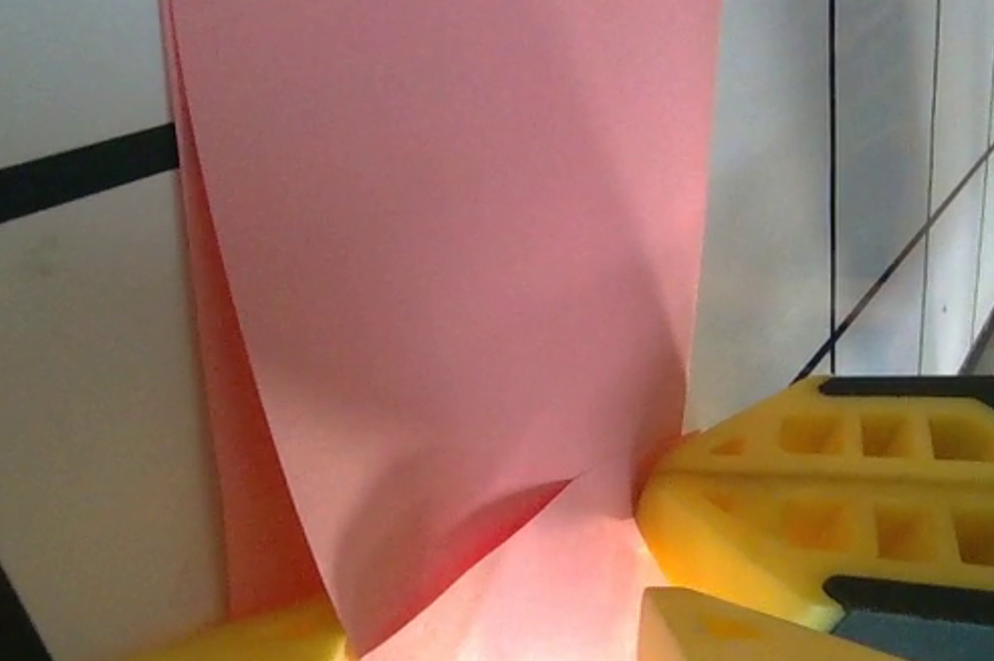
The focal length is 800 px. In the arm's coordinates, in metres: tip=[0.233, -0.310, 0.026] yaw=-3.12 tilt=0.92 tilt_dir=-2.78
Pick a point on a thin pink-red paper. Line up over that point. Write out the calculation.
Thin pink-red paper: at (442, 49)
Going straight down, the gripper lands at: (410, 583)
Offset right in the image ≈ 0.006 m
Offset up in the image ≈ 0.067 m
Image right, in the arm's axes = (cos(yaw), sin(yaw)) = (cos(-3.12), sin(-3.12)) = (-1.000, -0.022)
Image up, in the arm's axes = (-sin(yaw), cos(yaw)) = (0.022, -1.000)
Move = offset right × image right + offset up × image up = 0.006 × (-1.000, -0.022) + 0.067 × (0.022, -1.000) = (-0.005, -0.067) m
Goal = tip + move = (0.233, -0.310) + (-0.005, -0.067) = (0.228, -0.377) m
Distance to move = √((-0.005)² + (-0.067)²) = 0.067 m
Lined up to begin with (within 0.02 m)? 0.067 ≥ 0.02, so no
